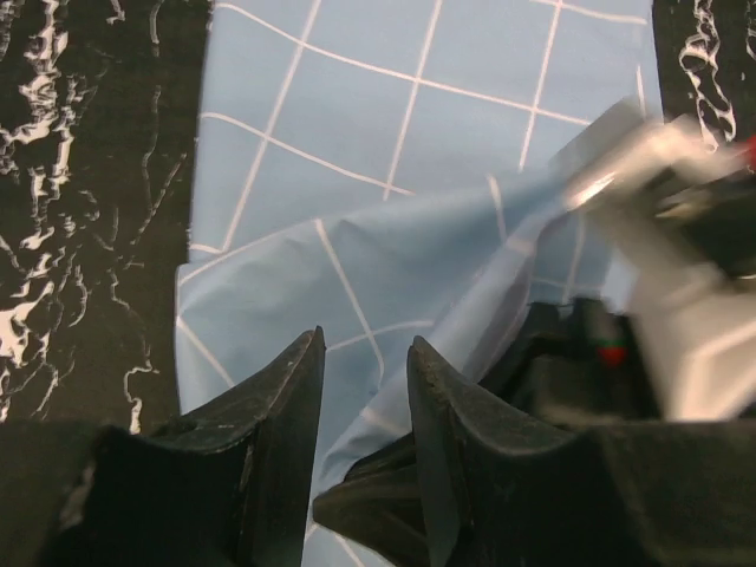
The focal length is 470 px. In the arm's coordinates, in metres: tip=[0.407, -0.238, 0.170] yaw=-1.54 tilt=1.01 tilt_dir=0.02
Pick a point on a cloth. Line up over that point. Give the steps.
Cloth: at (376, 206)
Spot straight below the gripper: (364, 349)
Gap right in the picture ≈ 0.007 m
Gap up in the picture ≈ 0.089 m
Picture right, in the arm's axes = (cos(yaw), sin(yaw)) = (cos(-1.54), sin(-1.54)) = (0.031, -1.000)
Picture up, in the arm's axes = (-sin(yaw), cos(yaw)) = (1.000, 0.031)
Move = gap right * picture right + gap up * picture up = 0.007 * (0.031, -1.000) + 0.089 * (1.000, 0.031) = (0.089, -0.004) m
New position = tip + move = (0.407, -0.238) + (0.089, -0.004) = (0.496, -0.242) m
Distance to move = sqrt(0.089^2 + (-0.004)^2) = 0.089 m
Lined up to begin with (within 0.02 m)? 0.089 >= 0.02, so no
